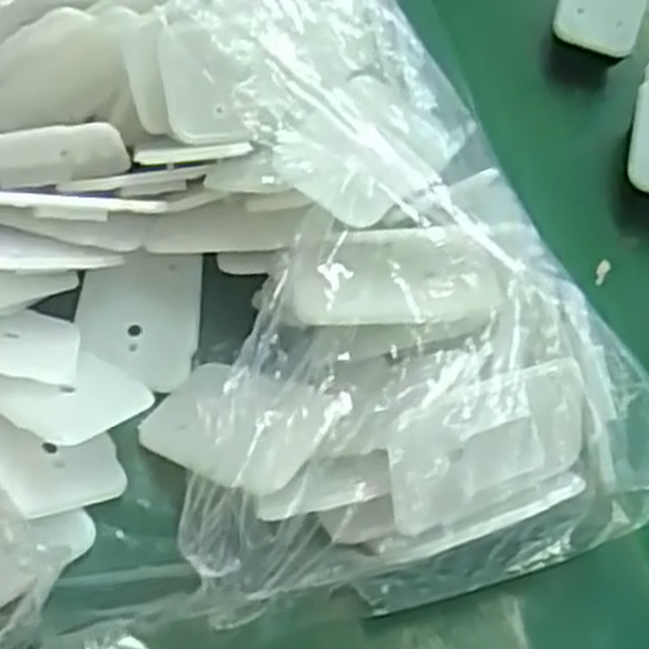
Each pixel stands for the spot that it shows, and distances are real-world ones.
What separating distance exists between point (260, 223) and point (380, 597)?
0.437 feet

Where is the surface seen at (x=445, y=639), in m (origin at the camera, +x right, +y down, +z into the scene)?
(0.038, 0.099, 0.297)

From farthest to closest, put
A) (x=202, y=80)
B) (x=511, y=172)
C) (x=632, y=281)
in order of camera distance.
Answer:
(x=511, y=172) > (x=632, y=281) > (x=202, y=80)

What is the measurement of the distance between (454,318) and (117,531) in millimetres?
130

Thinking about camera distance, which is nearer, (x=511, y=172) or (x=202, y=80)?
(x=202, y=80)

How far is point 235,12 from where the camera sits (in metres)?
0.321

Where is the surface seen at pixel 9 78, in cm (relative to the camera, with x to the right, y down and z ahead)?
(-11.1, -8.7, 32.5)

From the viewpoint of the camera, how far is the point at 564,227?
16.67 inches

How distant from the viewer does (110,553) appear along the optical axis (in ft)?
0.991

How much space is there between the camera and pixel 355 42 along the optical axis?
32.7 centimetres

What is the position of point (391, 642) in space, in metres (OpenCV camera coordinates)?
(0.021, 0.099, 0.294)

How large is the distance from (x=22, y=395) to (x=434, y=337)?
0.134 metres

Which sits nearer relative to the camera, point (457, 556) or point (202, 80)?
point (457, 556)

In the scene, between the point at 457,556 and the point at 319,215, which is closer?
the point at 457,556

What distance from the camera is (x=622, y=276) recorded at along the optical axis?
393 millimetres

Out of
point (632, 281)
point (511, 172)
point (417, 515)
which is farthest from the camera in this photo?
point (511, 172)

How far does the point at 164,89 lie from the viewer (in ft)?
1.058

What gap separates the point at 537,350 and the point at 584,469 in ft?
0.141

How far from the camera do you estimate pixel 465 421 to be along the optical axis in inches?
10.77

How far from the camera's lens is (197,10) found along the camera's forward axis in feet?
1.047

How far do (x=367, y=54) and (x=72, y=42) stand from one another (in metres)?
0.102

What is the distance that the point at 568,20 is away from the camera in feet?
1.419

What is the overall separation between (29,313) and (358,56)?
0.149 meters
